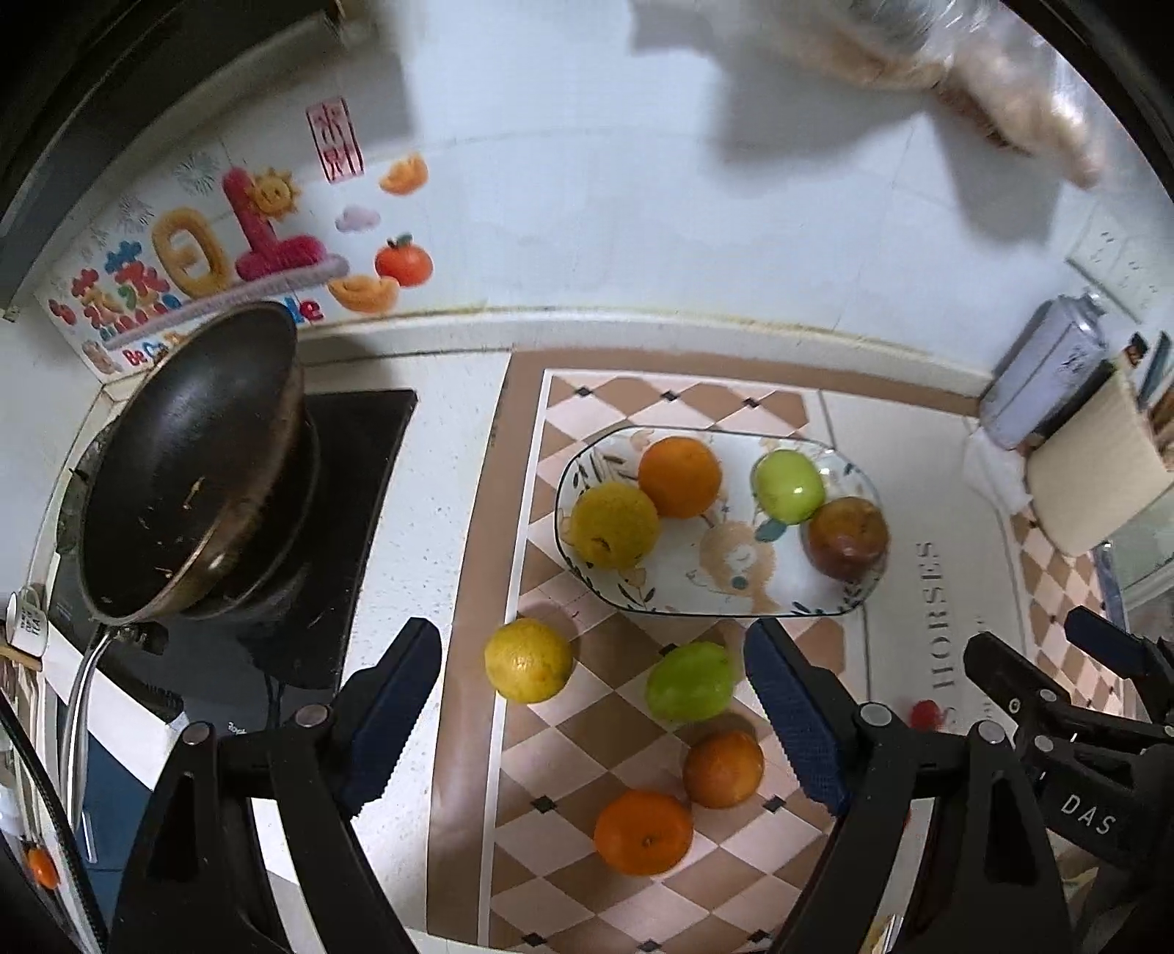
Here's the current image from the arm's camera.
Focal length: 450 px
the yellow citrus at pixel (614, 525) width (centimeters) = 6.0
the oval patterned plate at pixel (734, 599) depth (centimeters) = 31.2
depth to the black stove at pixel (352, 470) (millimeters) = 387
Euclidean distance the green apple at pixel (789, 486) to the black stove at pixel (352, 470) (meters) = 0.384
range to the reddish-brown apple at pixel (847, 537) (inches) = 11.2
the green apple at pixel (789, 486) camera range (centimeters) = 31.4
